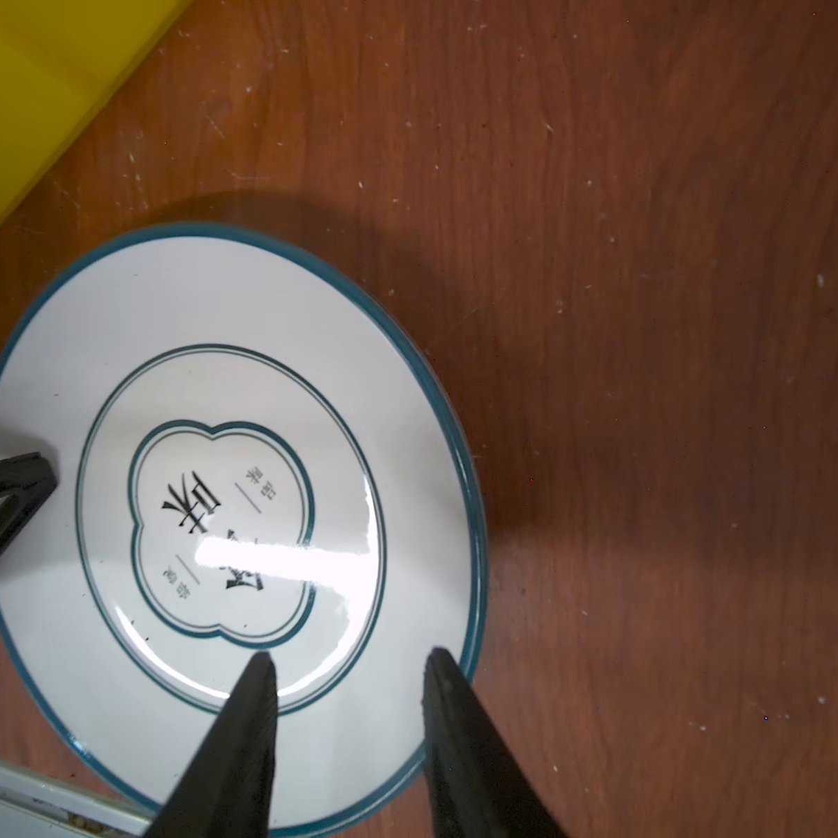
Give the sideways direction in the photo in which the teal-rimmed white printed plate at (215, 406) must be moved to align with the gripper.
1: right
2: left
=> 1
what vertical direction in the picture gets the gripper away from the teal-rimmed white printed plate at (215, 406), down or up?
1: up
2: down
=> 2
